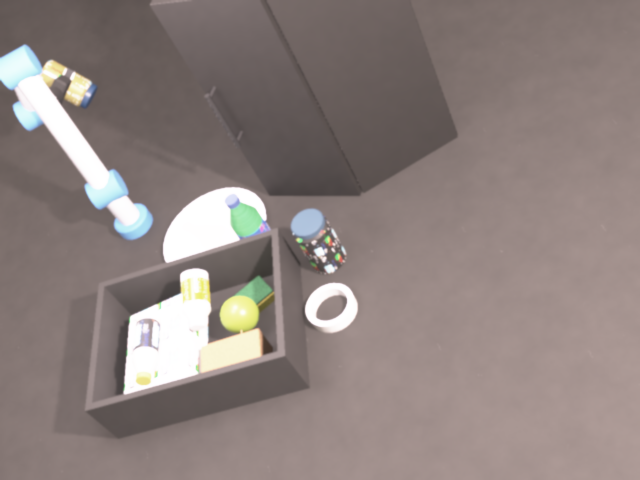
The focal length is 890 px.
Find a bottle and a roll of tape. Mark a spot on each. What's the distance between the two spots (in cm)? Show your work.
Bottle: pixel (195, 298), depth ≈ 171.2 cm
Roll of tape: pixel (338, 321), depth ≈ 168.8 cm
Gap across the image ≈ 27.6 cm
Depth gap = 171.2 - 168.8 = 2.4 cm
Distance = sqrt(gap across the image^2 + depth gap^2) = sqrt(27.6^2 + 2.4^2) = 27.7 cm
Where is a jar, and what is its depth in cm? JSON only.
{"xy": [77, 87], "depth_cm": 212.1}
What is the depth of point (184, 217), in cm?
203.8
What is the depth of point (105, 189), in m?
1.969
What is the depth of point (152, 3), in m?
1.598
